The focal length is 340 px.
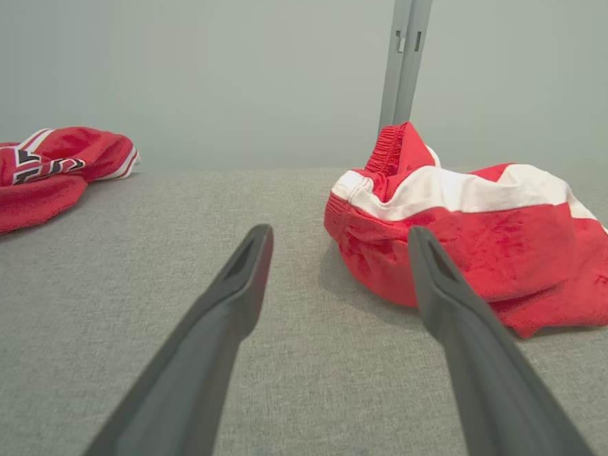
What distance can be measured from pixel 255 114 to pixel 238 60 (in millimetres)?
101

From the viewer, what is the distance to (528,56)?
654 mm

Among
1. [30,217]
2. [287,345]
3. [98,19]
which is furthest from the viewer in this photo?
[98,19]

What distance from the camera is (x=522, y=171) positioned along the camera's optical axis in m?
0.217

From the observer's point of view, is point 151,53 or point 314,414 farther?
point 151,53

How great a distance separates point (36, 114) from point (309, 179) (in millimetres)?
564

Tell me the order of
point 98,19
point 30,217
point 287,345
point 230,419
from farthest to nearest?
point 98,19 → point 30,217 → point 287,345 → point 230,419

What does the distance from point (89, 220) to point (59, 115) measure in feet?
1.474

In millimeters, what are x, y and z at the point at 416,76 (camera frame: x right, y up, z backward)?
(232, 313, -663)

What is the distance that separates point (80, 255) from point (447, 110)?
28.07 inches

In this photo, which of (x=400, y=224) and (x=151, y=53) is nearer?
(x=400, y=224)

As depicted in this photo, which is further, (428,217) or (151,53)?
(151,53)

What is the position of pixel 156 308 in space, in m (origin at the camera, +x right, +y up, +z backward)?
(-0.098, -0.054, -0.236)

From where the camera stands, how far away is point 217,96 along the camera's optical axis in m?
0.643

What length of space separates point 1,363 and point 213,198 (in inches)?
8.08

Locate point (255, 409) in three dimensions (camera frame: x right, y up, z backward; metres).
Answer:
(-0.025, -0.096, -0.183)

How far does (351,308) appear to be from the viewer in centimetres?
23.3

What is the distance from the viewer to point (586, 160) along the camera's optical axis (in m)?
0.812

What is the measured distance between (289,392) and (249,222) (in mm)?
166

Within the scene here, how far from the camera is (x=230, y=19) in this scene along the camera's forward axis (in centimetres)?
57.3

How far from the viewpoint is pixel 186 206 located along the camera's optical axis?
0.340 metres

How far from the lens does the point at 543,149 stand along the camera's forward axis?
785mm

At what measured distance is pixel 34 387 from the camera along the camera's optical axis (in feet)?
0.636
